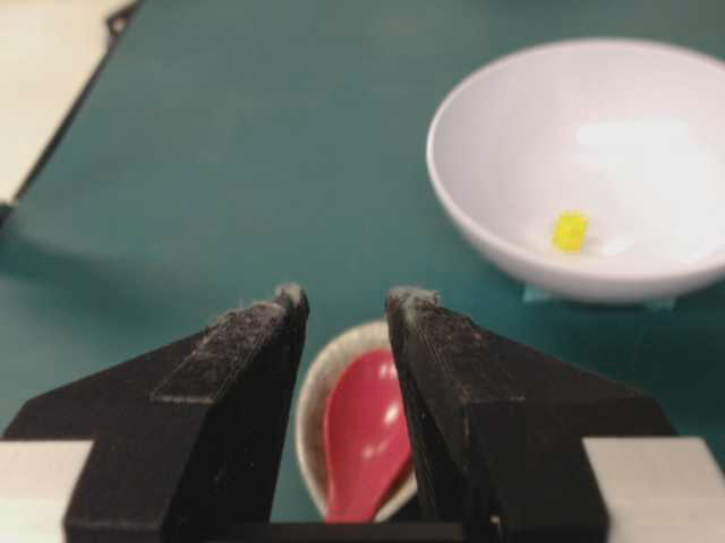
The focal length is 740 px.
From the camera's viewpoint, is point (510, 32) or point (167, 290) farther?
point (510, 32)

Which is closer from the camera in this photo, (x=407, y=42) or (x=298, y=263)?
(x=298, y=263)

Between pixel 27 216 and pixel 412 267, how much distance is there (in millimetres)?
234

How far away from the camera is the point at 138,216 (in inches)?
16.61

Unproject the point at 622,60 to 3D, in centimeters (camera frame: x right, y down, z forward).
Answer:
(13.0, -10.9, 36.1)

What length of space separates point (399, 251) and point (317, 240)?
45 millimetres

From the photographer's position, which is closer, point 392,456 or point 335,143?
point 392,456

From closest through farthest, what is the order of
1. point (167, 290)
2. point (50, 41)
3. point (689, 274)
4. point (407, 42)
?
point (689, 274) < point (167, 290) < point (407, 42) < point (50, 41)

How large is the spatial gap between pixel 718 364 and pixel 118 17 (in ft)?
1.68

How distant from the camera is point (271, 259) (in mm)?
386

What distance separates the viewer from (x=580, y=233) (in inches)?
13.29

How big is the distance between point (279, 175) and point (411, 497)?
0.731 feet

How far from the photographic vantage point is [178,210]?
422mm

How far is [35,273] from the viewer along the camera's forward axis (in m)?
0.40

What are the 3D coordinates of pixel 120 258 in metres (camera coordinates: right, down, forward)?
(-0.129, -0.013, 0.400)

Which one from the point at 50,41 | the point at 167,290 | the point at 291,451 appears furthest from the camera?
the point at 50,41

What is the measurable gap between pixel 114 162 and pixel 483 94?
23.6 centimetres

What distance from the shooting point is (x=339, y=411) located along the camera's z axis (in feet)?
0.93

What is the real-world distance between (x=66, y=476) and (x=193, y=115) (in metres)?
0.44

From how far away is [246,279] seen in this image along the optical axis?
1.240 ft

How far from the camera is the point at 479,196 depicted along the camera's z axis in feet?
1.15

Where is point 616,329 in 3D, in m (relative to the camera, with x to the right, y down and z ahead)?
(0.115, 0.021, 0.328)

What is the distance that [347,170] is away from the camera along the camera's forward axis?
0.43 metres
